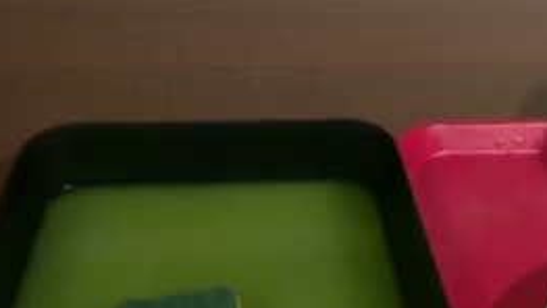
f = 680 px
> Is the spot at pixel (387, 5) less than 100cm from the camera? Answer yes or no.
Yes.
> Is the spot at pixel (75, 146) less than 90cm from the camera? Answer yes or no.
Yes.
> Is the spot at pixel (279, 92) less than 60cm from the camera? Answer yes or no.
Yes.
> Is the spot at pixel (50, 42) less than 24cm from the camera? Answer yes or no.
No.
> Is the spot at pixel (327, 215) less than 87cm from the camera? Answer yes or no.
Yes.
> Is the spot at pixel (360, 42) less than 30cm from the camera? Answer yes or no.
No.
